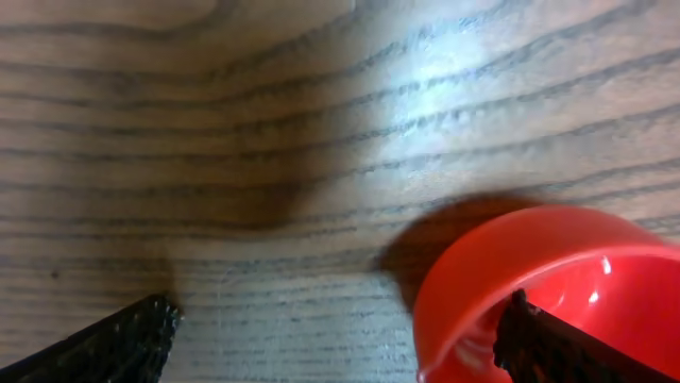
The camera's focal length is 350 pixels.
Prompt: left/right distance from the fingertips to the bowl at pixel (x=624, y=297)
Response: Right 7 centimetres

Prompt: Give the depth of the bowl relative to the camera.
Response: Roughly 9 centimetres

